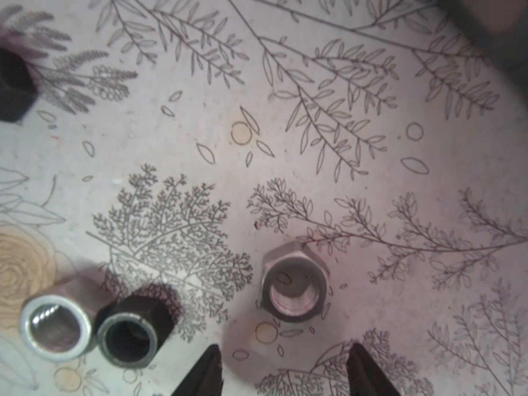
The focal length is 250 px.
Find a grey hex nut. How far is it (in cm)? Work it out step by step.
Location: (290, 281)
Edges: (262, 278), (327, 284)
Apparent size = √((327 - 262)² + (284 - 278)²) = 65 px
Actual size ≈ 2.3 cm
Distance from the camera = focal length · actual size / apparent size = 250 · 2.3 / 65 = 8.8 cm
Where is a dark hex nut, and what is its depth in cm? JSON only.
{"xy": [137, 326], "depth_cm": 9.3}
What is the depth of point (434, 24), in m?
0.09
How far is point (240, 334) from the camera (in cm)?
10.1
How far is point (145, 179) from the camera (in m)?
0.09
